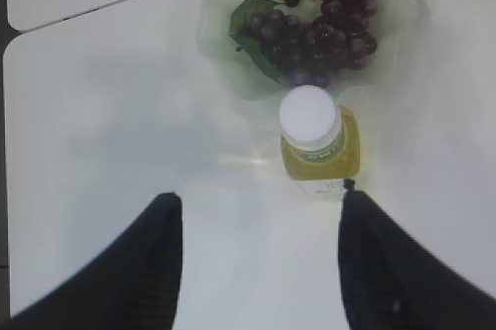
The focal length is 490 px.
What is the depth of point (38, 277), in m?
0.539
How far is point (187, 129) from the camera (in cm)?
55.3
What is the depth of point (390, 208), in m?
0.472
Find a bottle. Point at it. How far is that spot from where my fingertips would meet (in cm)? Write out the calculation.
Where the fingertips would meet: at (260, 228), depth ≈ 12.0 cm
Bottle: at (319, 130), depth ≈ 30.5 cm
Forward = object depth - fingertip depth = 30.5 - 12.0 = 18.5 cm
Right of the fingertips ≈ 4.1 cm
Down from the fingertips ≈ -1.3 cm
Total distance = √(forward² + right² + down²) = √(18.5² + 4.1² + (-1.3)²) = 19.0 cm
